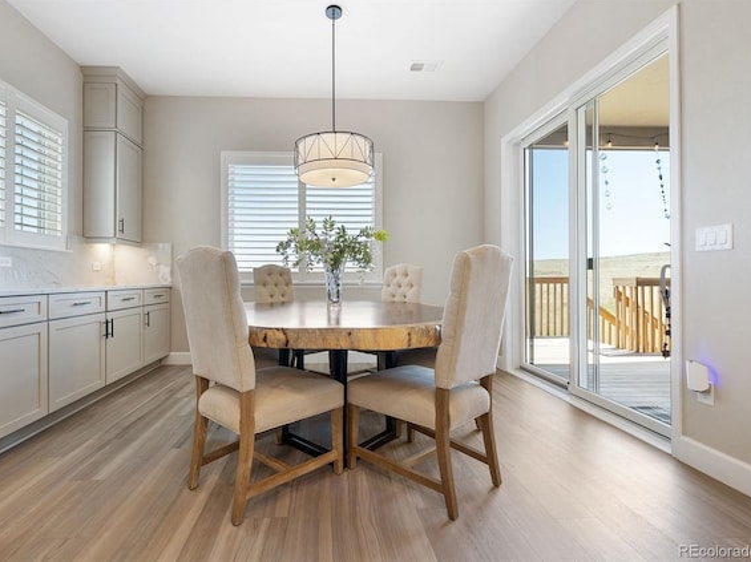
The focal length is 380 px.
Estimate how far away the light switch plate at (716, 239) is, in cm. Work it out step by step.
Edges: (694, 236), (733, 236)
Physical size: about 18.1 cm
Size in the image = 733 - 694 = 39 px
Distance from the camera = focal length * physical size / size in the image = 380 * 18.1 / 39 = 176.4 cm
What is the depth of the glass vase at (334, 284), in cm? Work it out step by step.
Edges: (340, 263), (336, 304)
Physical size: about 27.1 cm
Size in the image = sqrt((340 - 336)^2 + (304 - 263)^2) = 41 px
Distance from the camera = focal length * physical size / size in the image = 380 * 27.1 / 41 = 251.2 cm
